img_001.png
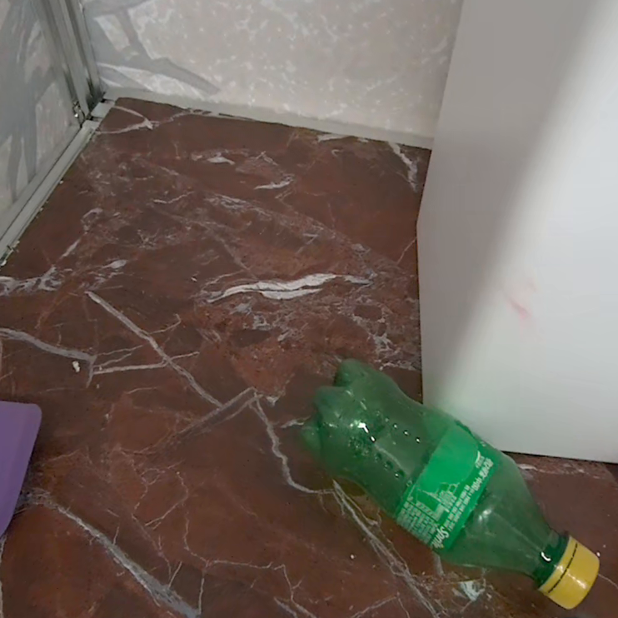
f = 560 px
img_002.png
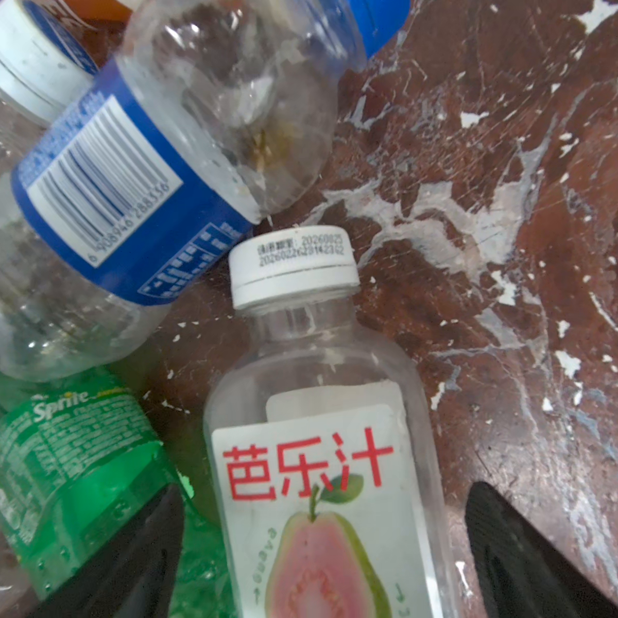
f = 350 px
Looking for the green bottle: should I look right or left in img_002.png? Left.
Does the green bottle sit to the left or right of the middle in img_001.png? Right.
